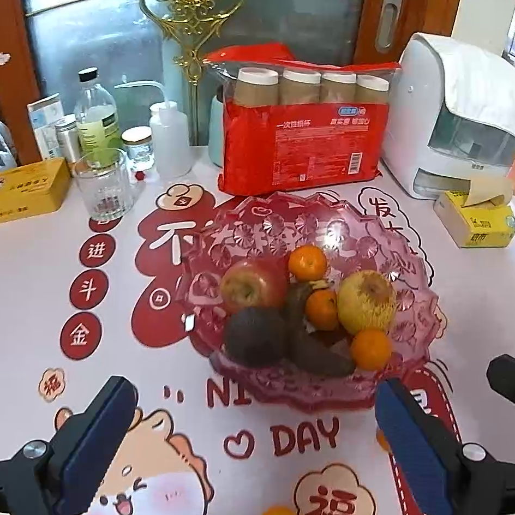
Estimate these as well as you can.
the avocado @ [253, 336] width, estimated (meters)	0.054
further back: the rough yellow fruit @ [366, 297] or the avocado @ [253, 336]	rough yellow fruit
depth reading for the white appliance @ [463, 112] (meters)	0.355
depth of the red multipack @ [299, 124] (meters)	0.425
